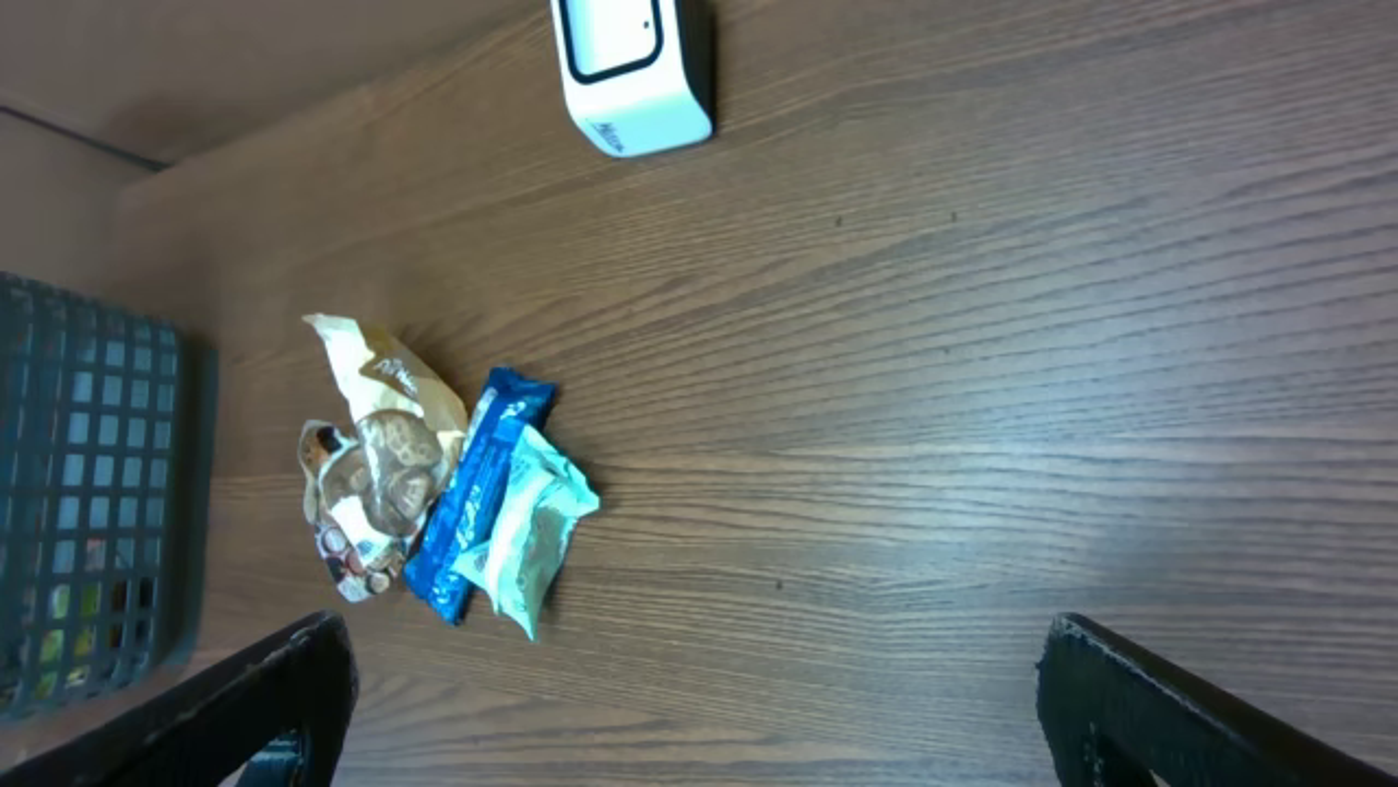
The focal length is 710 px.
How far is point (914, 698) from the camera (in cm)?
37.4
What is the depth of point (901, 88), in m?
0.424
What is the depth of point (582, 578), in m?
0.484
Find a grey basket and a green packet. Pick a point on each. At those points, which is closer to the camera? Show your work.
Grey basket: at (103, 460), depth: about 62.6 cm
Green packet: at (512, 565), depth: about 45.2 cm
Depths: 45.2 < 62.6
Closer to the camera: green packet
